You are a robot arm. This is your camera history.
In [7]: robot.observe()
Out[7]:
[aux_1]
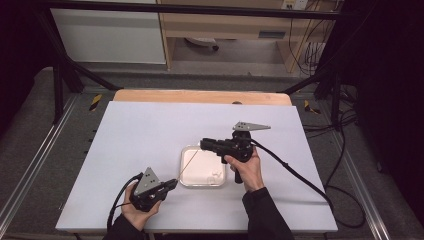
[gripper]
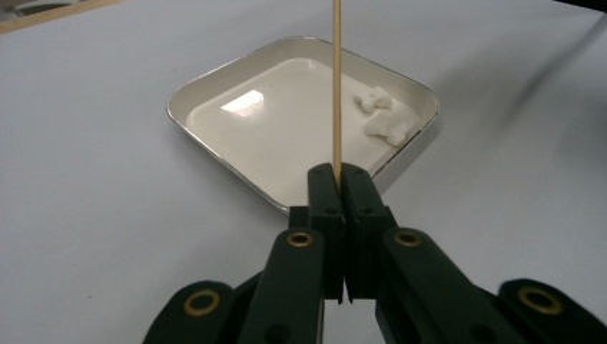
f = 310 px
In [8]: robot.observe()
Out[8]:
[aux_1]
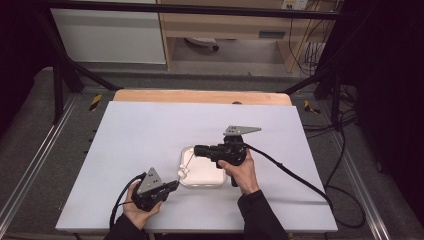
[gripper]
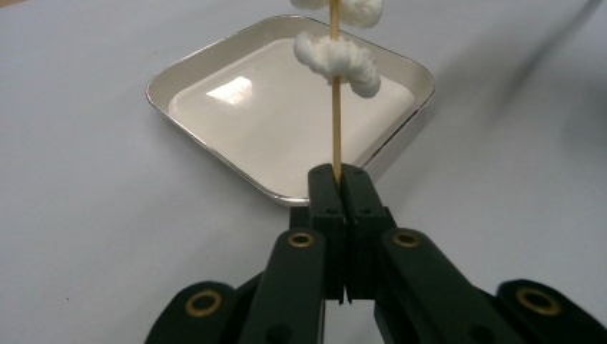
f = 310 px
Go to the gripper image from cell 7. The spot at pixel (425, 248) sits 2.6 inches from the camera.
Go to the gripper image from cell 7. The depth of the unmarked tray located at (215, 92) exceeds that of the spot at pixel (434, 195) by 2.1 inches.
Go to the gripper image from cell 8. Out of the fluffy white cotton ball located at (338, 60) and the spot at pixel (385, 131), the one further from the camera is the spot at pixel (385, 131).
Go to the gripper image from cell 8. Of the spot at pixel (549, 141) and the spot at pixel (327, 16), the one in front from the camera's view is the spot at pixel (549, 141).
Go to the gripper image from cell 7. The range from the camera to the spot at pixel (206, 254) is 6.3 inches.
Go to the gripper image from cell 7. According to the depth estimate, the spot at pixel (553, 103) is 9.8 inches from the camera.
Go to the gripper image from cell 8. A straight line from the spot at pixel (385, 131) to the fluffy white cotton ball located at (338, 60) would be 4.2 inches long.
